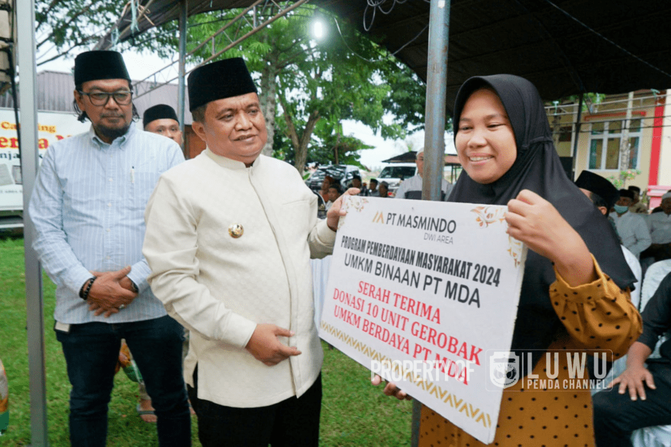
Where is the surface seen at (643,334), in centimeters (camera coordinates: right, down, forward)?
(163, 59, 237)

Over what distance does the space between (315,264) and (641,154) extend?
77.0 ft

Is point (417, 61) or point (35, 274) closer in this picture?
point (35, 274)

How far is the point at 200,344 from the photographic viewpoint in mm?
1648

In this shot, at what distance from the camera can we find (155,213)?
1543 millimetres

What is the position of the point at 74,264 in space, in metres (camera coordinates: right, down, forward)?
(-1.19, 0.18, 2.02)

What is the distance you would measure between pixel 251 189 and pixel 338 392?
266 cm

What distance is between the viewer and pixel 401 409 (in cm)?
354

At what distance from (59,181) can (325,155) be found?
1200 inches

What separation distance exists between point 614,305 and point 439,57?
1.40 m

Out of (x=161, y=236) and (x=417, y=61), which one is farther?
(x=417, y=61)

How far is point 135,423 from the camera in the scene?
10.8ft

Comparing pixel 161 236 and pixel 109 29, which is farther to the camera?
pixel 109 29

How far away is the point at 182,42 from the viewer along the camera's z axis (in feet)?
25.9

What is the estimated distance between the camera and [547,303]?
1217 mm

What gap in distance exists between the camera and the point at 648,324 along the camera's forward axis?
2.40 m

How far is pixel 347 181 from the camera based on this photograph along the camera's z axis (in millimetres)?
22844

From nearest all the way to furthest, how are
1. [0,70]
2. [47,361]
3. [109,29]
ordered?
[0,70]
[47,361]
[109,29]

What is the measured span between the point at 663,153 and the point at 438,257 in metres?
25.0

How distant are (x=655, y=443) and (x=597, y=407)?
290 mm

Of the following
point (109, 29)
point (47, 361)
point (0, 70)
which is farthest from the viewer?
point (109, 29)

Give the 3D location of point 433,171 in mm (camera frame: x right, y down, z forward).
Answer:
(473, -250, 2145)

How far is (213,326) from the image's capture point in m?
1.49
